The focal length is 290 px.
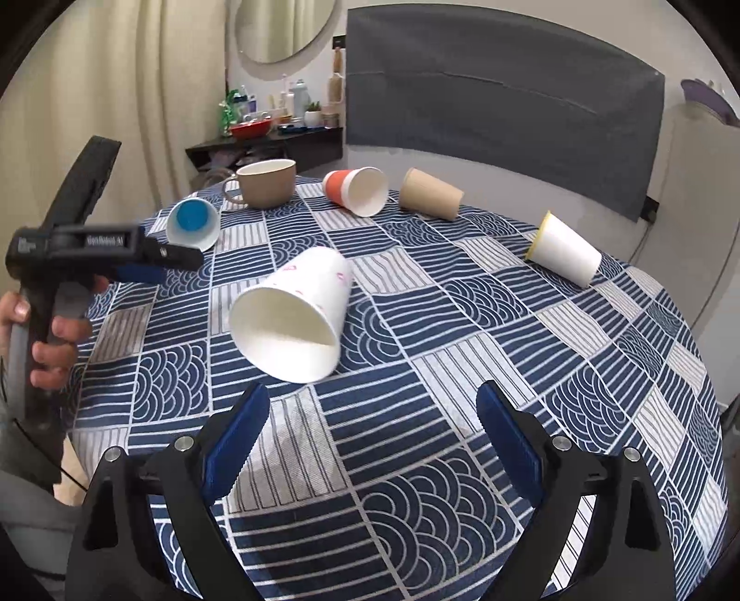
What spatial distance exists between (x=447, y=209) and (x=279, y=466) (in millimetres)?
383

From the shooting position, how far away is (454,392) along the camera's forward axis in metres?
0.190

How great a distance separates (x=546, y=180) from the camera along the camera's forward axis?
0.751 meters

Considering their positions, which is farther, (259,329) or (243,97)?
(243,97)

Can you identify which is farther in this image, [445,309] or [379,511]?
[445,309]

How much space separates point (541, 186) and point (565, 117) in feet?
0.893

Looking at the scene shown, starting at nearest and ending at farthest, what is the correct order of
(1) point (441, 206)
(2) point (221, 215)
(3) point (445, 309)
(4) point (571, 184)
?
(3) point (445, 309)
(1) point (441, 206)
(2) point (221, 215)
(4) point (571, 184)

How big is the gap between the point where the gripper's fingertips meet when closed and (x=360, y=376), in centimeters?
7.1

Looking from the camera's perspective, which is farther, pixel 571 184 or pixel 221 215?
pixel 571 184

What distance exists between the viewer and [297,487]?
13.5 centimetres

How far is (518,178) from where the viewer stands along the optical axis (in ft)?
2.628

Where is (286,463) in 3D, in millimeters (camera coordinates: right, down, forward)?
(-49, 92, 146)

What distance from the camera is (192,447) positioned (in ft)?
0.218

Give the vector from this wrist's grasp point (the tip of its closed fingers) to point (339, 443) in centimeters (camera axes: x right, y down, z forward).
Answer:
(-1.9, 4.6, 3.0)

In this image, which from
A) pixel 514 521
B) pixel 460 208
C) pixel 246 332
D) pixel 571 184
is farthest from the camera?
pixel 571 184

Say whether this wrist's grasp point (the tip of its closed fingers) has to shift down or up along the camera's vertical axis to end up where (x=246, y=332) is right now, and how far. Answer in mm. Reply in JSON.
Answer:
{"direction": "up", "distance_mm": 20}

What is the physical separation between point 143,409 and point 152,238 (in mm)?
128

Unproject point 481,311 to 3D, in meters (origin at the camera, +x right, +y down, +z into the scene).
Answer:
(0.108, 0.003, 0.259)

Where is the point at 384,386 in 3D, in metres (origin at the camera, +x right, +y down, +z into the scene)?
(0.011, 0.054, 0.193)

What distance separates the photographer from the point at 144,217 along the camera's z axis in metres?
0.923

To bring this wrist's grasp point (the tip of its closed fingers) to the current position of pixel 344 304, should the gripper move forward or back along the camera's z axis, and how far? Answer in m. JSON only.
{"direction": "forward", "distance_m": 0.068}

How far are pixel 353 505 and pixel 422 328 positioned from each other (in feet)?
0.495

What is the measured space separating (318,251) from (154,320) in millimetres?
186

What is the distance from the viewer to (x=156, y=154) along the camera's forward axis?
0.821 meters

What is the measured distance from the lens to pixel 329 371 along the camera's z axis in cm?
18.4

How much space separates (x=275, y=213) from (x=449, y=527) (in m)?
0.451

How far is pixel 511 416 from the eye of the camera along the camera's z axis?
8.5cm
